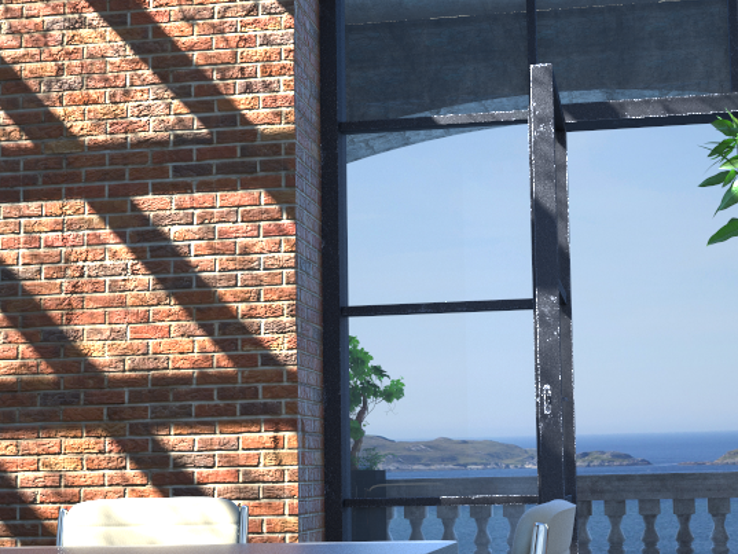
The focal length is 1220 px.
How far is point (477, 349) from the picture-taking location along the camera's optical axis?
5.22 metres

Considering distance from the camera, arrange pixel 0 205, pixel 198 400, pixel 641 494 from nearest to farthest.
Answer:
pixel 198 400 < pixel 0 205 < pixel 641 494

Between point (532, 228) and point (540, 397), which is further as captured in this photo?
point (532, 228)

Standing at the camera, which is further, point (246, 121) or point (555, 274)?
point (246, 121)

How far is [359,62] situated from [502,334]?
1387 millimetres

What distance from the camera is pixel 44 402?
201 inches

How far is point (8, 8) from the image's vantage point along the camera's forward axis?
5.42 metres

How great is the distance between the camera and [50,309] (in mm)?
5167

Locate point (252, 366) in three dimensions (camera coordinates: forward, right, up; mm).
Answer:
(4934, -466, -361)

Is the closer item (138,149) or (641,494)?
(138,149)

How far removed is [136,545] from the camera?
3.11 meters

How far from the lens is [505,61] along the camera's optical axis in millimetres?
5393

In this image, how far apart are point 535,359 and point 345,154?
126 cm

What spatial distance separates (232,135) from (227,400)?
109 cm

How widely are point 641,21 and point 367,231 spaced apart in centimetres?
150

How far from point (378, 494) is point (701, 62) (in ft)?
7.60

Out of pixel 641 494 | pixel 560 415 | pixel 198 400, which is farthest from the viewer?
pixel 641 494

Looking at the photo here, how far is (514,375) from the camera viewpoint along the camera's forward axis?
5.16 m

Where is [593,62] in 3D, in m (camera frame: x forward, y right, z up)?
(5.30, 0.97, 0.93)

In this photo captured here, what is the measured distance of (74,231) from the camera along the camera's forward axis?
5.19 m

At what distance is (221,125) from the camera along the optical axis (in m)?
5.12

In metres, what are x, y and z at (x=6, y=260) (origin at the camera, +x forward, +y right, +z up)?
(5.24, -1.50, 0.06)

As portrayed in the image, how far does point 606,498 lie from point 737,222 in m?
3.82
